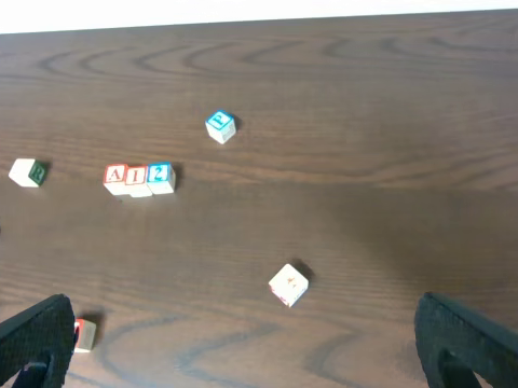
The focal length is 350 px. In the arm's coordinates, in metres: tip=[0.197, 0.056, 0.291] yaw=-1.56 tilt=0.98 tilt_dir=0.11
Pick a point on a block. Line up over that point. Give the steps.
Block: at (289, 283)
Where the gripper would land: (283, 380)
Error right in the image ≈ 0.013 m
Error up in the image ≈ 0.088 m
Image right, in the arm's axes = (cos(yaw), sin(yaw)) = (cos(-1.56), sin(-1.56)) = (0.011, -1.000)
Image up, in the arm's axes = (-sin(yaw), cos(yaw)) = (1.000, 0.011)
Move = error right × image right + error up × image up = 0.013 × (0.011, -1.000) + 0.088 × (1.000, 0.011) = (0.088, -0.012) m
Goal = tip + move = (0.197, 0.056) + (0.088, -0.012) = (0.285, 0.044) m
Distance to move = √(0.088² + (-0.012)²) = 0.089 m
Lined up before moving (within 0.02 m)? 0.089 ≥ 0.02, so no
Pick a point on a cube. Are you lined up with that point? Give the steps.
Cube: at (219, 123)
Where the gripper would land: (283, 380)
Error right in the image ≈ -0.069 m
Error up in the image ≈ 0.315 m
Image right, in the arm's axes = (cos(yaw), sin(yaw)) = (cos(-1.56), sin(-1.56)) = (0.011, -1.000)
Image up, in the arm's axes = (-sin(yaw), cos(yaw)) = (1.000, 0.011)
Move = error right × image right + error up × image up = -0.069 × (0.011, -1.000) + 0.315 × (1.000, 0.011) = (0.314, 0.072) m
Goal = tip + move = (0.197, 0.056) + (0.314, 0.072) = (0.511, 0.128) m
Distance to move = √(0.314² + 0.072²) = 0.322 m
Lined up (within 0.02 m)? 0.322 ≥ 0.02, so no
